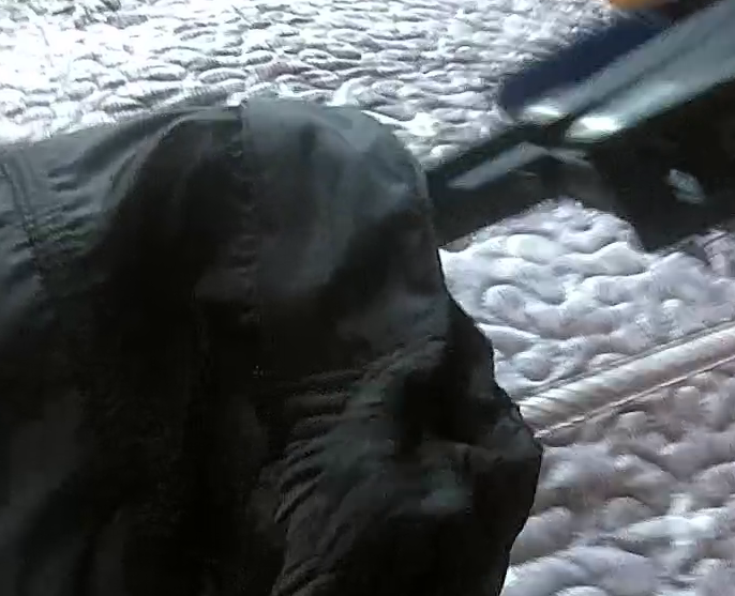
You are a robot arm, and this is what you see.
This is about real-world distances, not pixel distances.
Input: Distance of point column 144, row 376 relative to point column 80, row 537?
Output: 3.5 cm
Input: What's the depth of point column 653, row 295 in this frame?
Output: About 27.4 cm.
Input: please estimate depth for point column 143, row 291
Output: Approximately 12.7 cm.
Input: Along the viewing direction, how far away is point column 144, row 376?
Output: Roughly 12.5 cm.
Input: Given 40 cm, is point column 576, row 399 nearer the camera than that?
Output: yes
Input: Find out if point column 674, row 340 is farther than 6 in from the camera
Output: yes
